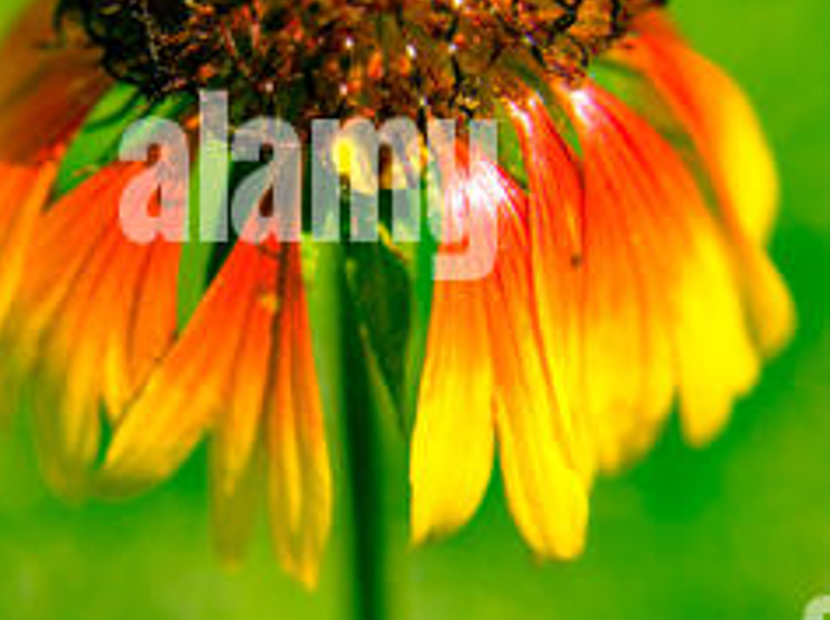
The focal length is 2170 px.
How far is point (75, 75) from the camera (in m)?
0.105
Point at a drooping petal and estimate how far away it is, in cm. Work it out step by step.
Pixel: (495, 383)
Edge pixels: (478, 155), (537, 551)
Span in pixels = sqrt((537 - 478)^2 + (551 - 155)^2) = 400 px
True span ≈ 1.7 cm
Distance from the camera = focal length * true span / span in pixels = 2170 * 1.7 / 400 = 9.2 cm
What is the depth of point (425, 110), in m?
0.089
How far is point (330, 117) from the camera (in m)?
0.088
